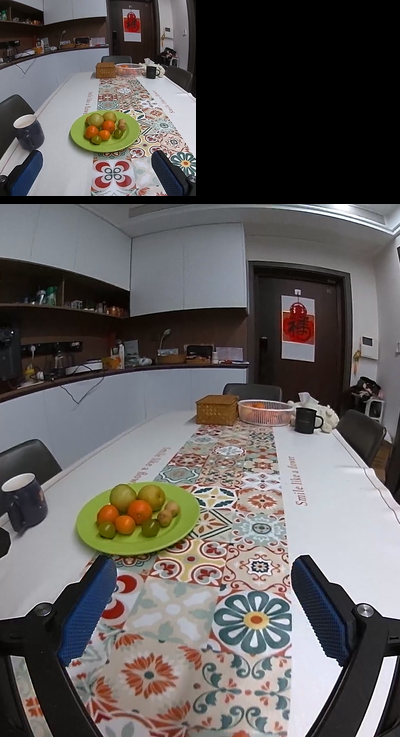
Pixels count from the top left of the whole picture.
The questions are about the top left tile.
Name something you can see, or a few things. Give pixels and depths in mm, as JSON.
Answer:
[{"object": "blue mug", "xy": [29, 133], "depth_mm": 329}, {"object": "green plate", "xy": [120, 145], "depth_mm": 333}, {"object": "fruit", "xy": [103, 127], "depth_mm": 395}]

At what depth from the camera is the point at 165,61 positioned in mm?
2100

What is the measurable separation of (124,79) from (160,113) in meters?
0.547

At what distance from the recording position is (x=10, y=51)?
4.365 feet

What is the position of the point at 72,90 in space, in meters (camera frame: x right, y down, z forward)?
(-0.161, -0.051, 0.841)

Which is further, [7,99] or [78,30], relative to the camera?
[78,30]

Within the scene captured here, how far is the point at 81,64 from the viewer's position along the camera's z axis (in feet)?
6.824

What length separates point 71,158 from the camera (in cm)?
32.3

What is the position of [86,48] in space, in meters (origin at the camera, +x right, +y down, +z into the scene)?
(-0.174, -0.793, 1.998)

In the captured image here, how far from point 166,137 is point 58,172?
0.340 metres

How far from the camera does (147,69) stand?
101.8 cm

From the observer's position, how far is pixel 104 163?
0.989ft

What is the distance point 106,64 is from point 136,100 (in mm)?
569

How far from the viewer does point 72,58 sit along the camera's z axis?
2044 mm

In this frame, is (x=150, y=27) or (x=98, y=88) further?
(x=150, y=27)

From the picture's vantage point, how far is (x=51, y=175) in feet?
0.880

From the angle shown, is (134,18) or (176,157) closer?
(176,157)

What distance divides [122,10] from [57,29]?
4.181 ft
